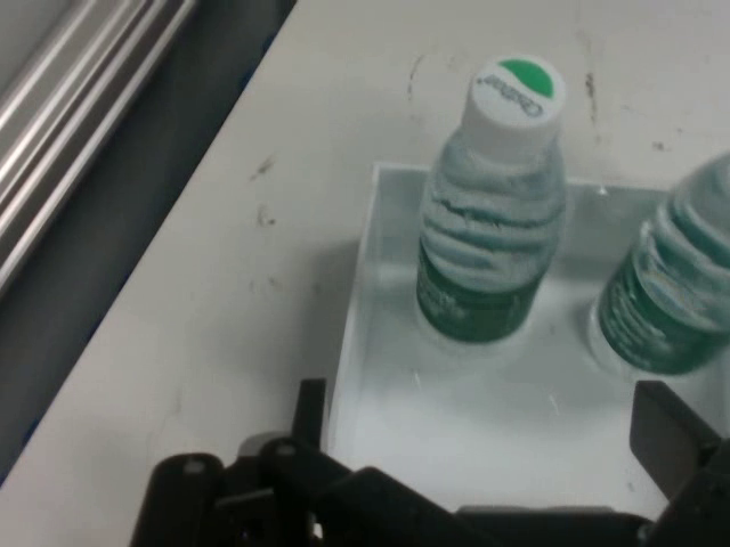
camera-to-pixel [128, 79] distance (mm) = 524
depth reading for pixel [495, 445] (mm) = 357
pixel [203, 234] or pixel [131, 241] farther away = pixel [131, 241]
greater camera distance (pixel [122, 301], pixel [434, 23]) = pixel [434, 23]
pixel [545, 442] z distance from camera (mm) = 356
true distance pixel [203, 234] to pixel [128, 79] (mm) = 177
